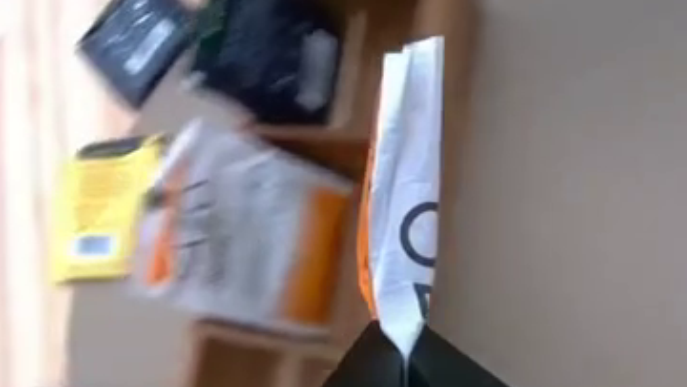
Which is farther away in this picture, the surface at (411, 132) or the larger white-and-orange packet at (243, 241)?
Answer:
The larger white-and-orange packet at (243, 241)
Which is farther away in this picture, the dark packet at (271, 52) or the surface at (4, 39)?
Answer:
The surface at (4, 39)
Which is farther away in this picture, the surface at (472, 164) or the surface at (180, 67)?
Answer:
The surface at (180, 67)
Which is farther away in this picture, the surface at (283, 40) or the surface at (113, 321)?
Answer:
The surface at (113, 321)
